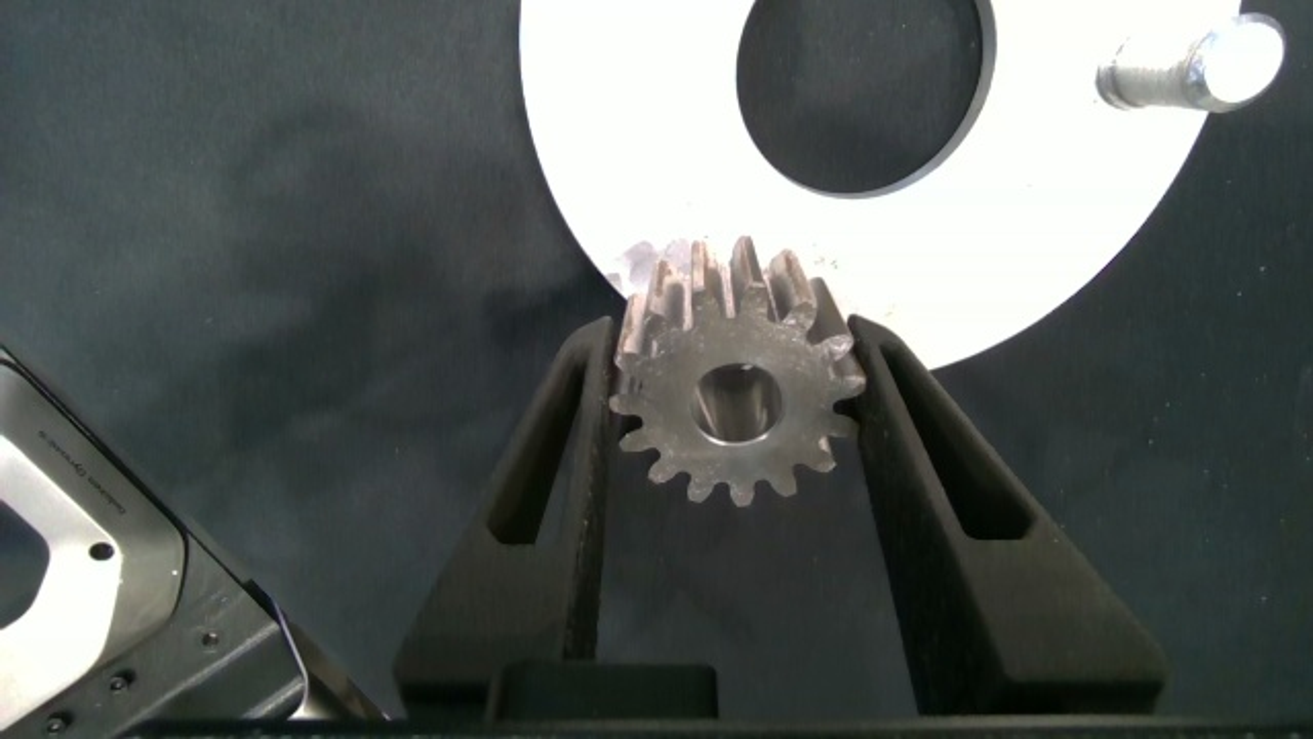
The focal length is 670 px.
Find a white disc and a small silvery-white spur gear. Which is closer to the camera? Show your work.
White disc: at (950, 255), depth ≈ 14.3 cm
Small silvery-white spur gear: at (735, 391), depth ≈ 12.0 cm
Depths: 12.0 < 14.3
Closer to the camera: small silvery-white spur gear
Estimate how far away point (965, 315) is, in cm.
14.8
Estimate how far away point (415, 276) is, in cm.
16.2
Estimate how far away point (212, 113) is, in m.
0.149
